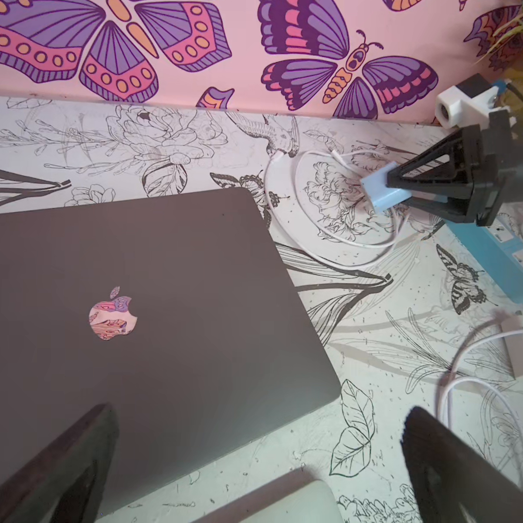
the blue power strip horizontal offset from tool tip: 29 cm to the right.
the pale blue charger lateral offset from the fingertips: 13 cm to the right.
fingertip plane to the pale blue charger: 26 cm.
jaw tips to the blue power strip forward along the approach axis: 25 cm.
